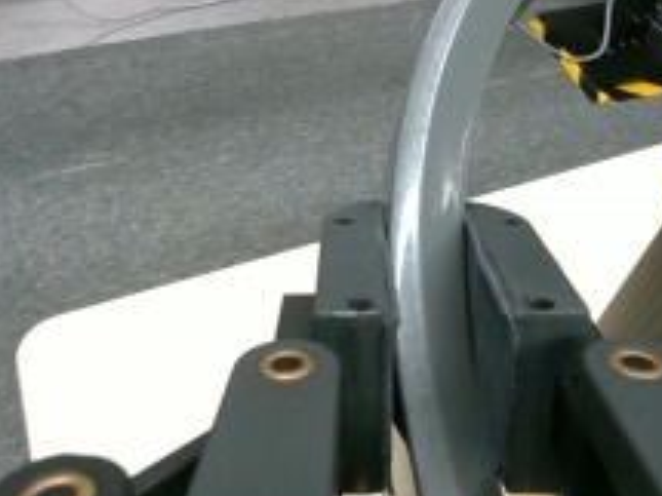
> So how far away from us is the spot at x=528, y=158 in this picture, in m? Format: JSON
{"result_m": 1.457}
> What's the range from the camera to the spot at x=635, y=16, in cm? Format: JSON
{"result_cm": 162.2}
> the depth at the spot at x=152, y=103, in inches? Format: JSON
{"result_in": 57.2}
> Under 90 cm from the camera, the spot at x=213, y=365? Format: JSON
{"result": true}
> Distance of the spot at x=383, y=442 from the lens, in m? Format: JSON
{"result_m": 0.081}
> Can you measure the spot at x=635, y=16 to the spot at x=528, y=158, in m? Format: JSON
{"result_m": 0.537}
